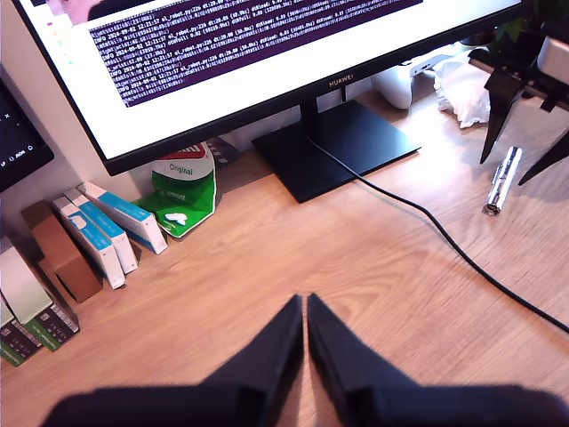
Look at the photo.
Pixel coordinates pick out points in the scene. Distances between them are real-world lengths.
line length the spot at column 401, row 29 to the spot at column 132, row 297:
43.0cm
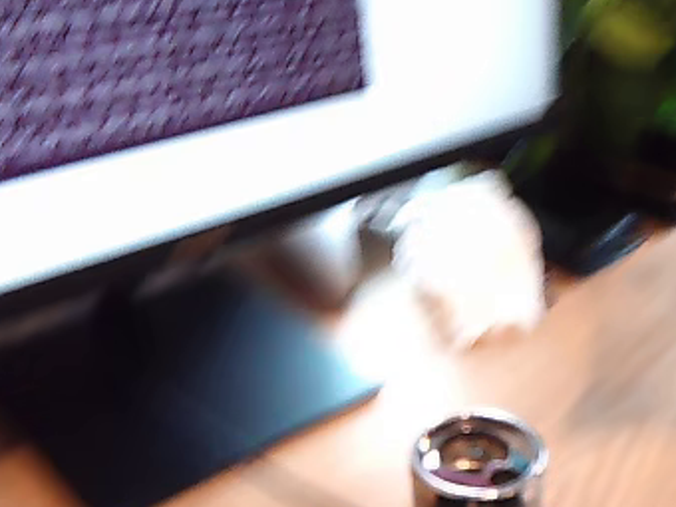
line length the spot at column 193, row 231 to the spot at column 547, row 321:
23.4cm
